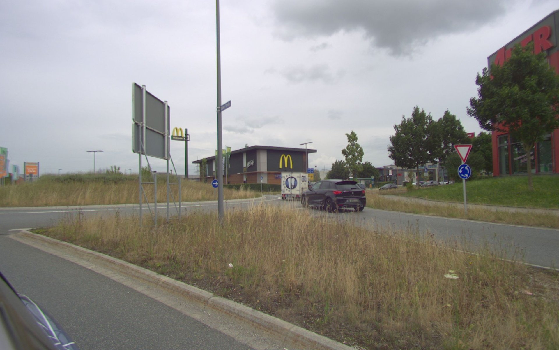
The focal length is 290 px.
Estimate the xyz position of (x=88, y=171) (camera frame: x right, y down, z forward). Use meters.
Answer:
(-17.41, -0.26, 27.04)

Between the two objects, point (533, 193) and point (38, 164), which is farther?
point (38, 164)

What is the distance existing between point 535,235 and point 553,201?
30.2 feet

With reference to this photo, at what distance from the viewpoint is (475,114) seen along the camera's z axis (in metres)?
17.5

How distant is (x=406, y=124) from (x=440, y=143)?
3.70 m

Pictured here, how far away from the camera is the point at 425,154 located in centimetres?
2777

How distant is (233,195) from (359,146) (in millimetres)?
13041

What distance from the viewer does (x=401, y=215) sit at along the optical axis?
11762 mm

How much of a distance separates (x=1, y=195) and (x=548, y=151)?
1489 inches

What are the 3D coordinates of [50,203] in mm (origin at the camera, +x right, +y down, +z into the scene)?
(-11955, 1524, 15441)

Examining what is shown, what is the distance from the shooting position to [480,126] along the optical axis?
1723 centimetres

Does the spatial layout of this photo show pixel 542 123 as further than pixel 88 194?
No

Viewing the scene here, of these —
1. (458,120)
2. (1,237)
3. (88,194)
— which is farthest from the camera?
(458,120)

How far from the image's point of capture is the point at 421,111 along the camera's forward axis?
98.7 ft

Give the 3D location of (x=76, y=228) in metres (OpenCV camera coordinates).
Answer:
(-5.00, 1.33, 7.31)

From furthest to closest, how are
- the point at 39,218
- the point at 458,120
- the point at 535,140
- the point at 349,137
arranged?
1. the point at 458,120
2. the point at 349,137
3. the point at 535,140
4. the point at 39,218

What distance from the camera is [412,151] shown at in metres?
29.2

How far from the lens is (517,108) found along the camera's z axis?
48.6 feet

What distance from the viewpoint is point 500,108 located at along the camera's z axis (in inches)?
606

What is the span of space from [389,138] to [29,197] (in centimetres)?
3052

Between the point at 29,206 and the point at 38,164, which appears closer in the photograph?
the point at 29,206

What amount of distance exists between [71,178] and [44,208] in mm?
8661

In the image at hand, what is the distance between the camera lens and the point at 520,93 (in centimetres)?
1476
